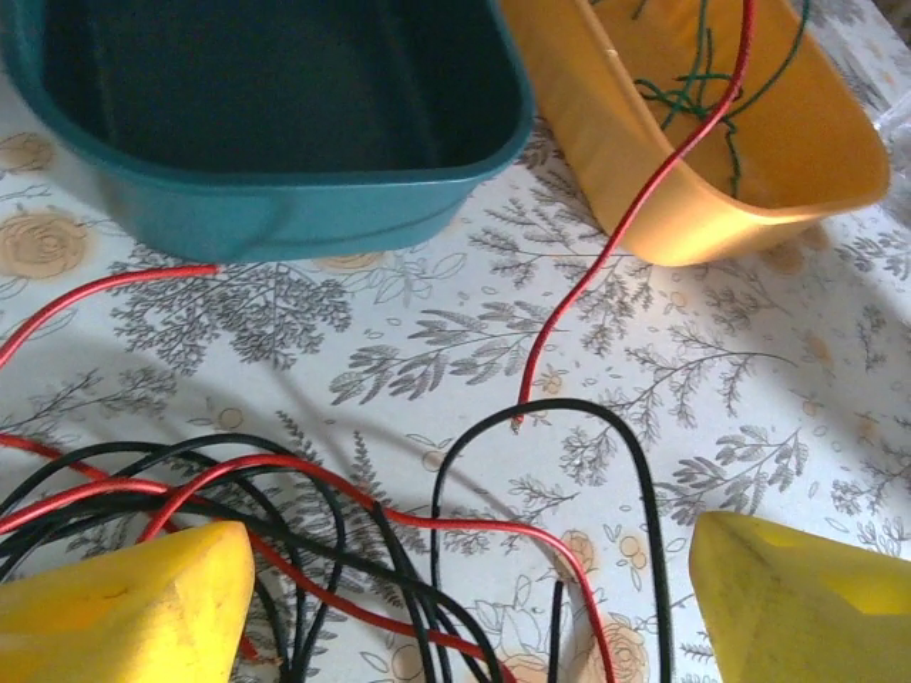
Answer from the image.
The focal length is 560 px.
Facing the lens head-on, would the teal tub at (248, 128) be off to your right or left?
(a) right
(b) left
a
Which half of the picture (right or left) would you mask so that the part of the teal tub at (248, 128) disappears?
(a) right
(b) left
b
